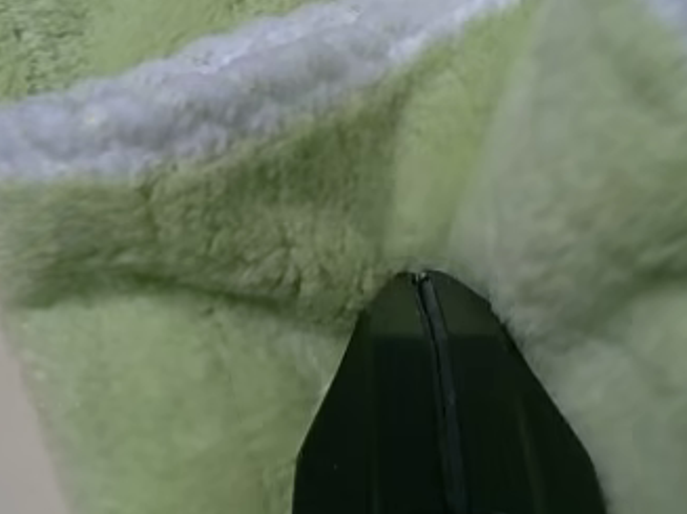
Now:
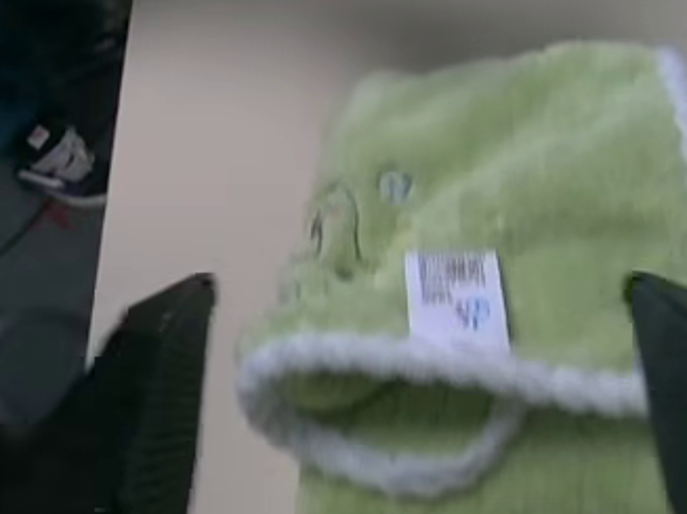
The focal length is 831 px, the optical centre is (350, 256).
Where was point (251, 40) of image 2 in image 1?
out of view
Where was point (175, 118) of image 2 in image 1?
out of view
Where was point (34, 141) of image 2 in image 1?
out of view
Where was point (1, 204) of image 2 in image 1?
out of view
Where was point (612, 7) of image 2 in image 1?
out of view
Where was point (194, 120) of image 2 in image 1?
out of view
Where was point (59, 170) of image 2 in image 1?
out of view
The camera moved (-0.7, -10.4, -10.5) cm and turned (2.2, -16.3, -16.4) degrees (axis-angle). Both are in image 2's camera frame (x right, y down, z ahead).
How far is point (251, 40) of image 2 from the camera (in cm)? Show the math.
Same point in image 1: out of view, so can't triangulate
Depth: about 36.8 cm
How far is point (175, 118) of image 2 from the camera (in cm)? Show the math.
Same point in image 1: out of view, so can't triangulate
Depth: about 36.1 cm
